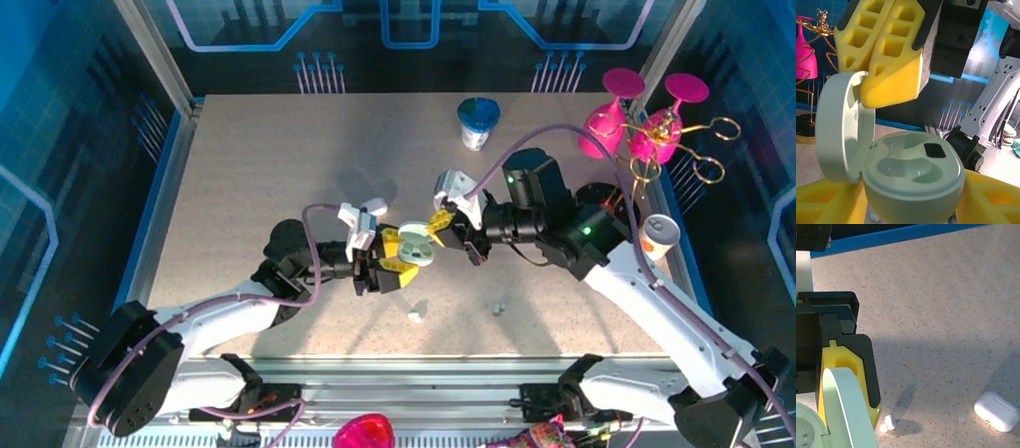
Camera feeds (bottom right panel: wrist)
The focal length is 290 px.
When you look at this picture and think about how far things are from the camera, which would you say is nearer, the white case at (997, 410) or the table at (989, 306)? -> white case
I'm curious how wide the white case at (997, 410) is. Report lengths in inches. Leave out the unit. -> 1.6
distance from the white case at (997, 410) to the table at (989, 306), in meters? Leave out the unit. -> 0.239
